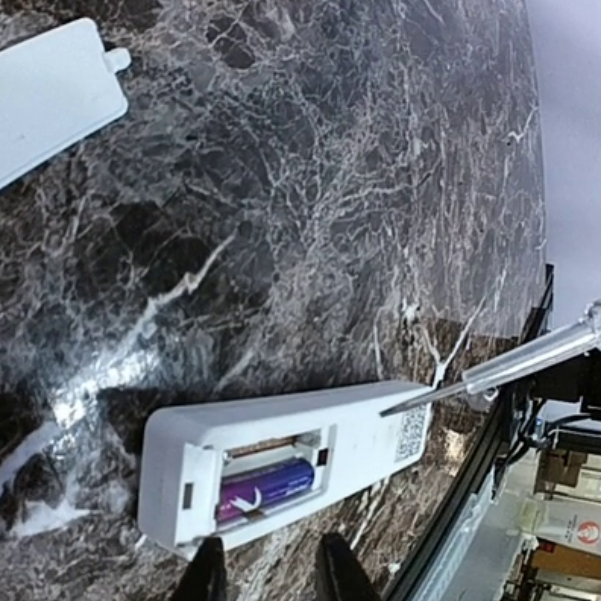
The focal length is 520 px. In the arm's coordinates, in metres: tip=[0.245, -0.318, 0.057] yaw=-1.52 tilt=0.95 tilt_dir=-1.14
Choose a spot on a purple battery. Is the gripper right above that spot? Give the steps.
Purple battery: pixel (249, 490)
Where the gripper would land: (171, 509)
Offset right in the picture ≈ 0.024 m
Offset up in the picture ≈ -0.004 m
Picture right, in the arm's axes = (cos(yaw), sin(yaw)) = (cos(-1.52), sin(-1.52)) = (0.051, -0.999)
Picture up, in the arm's axes = (-sin(yaw), cos(yaw)) = (0.999, 0.051)
Move = offset right × picture right + offset up × picture up = 0.024 × (0.051, -0.999) + (-0.004) × (0.999, 0.051) = (-0.003, -0.024) m
Goal = tip + move = (0.245, -0.318) + (-0.003, -0.024) = (0.242, -0.342) m
Length of the move = √((-0.003)² + (-0.024)²) = 0.024 m
Lined up (within 0.02 m)? 0.024 ≥ 0.02, so no
